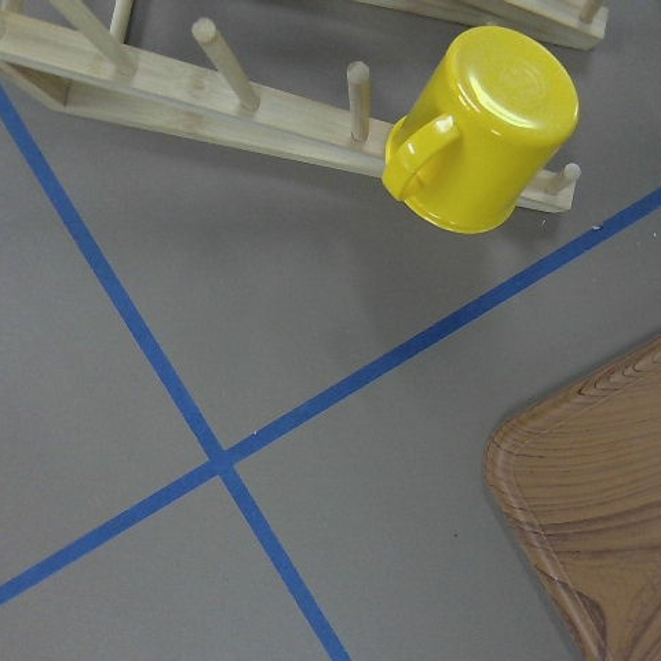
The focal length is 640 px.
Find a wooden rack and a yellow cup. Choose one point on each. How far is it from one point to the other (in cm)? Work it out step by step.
Wooden rack: pixel (81, 72), depth ≈ 29.5 cm
Yellow cup: pixel (495, 113), depth ≈ 26.7 cm
Difference across the image ≈ 18.8 cm
Depth difference = 29.5 - 26.7 = 2.8 cm
Straight-line distance = √(difference across the image² + depth difference²) = √(18.8² + 2.8²) = 19.0 cm
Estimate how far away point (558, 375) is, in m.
0.383
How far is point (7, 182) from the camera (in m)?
0.378
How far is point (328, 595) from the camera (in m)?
0.381
